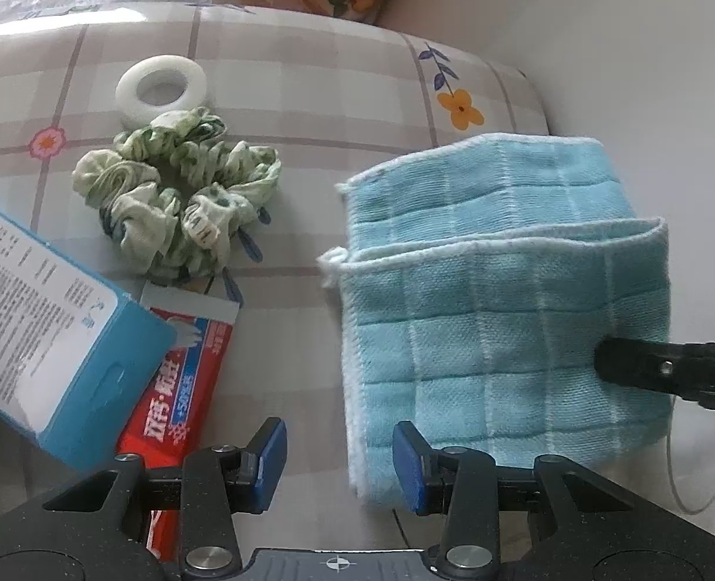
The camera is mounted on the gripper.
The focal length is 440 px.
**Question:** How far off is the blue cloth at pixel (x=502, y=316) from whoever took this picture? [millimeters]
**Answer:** Approximately 165mm.

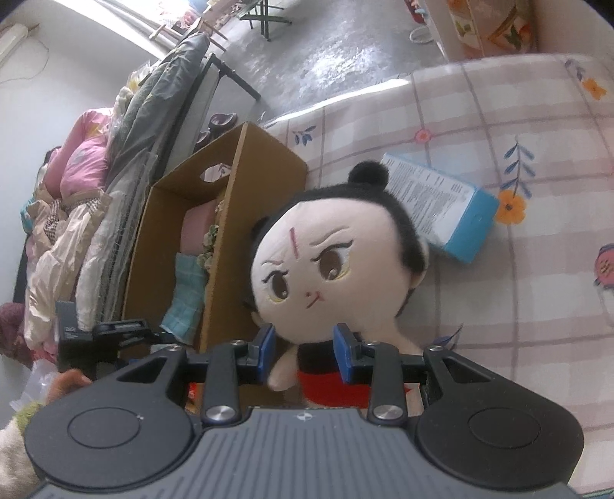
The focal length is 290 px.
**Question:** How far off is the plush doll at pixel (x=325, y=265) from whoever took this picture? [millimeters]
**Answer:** Approximately 188mm.

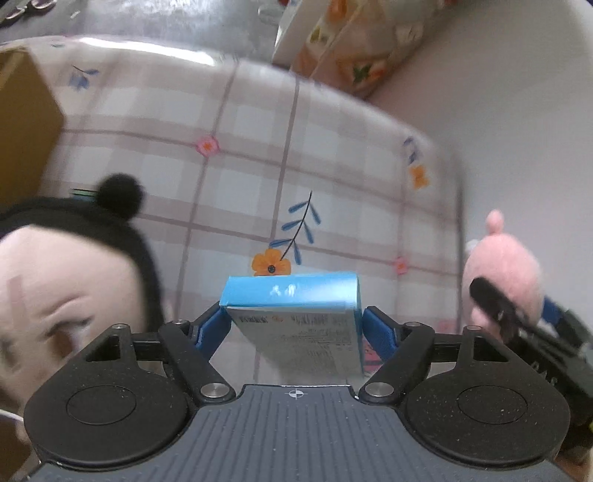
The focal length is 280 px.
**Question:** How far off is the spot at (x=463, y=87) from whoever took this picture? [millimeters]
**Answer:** Approximately 327mm.

